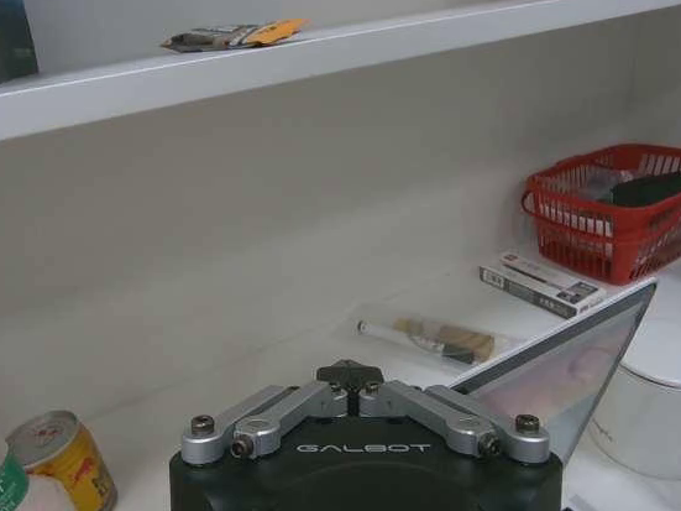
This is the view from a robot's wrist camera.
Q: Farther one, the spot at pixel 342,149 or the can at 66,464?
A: spot at pixel 342,149
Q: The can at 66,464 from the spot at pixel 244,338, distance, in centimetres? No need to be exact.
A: 24
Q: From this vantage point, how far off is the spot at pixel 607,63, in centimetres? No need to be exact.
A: 72
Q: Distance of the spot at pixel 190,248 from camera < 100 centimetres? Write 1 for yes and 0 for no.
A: 1
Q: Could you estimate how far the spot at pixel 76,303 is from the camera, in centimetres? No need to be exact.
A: 47
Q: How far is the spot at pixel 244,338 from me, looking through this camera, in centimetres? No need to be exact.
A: 57
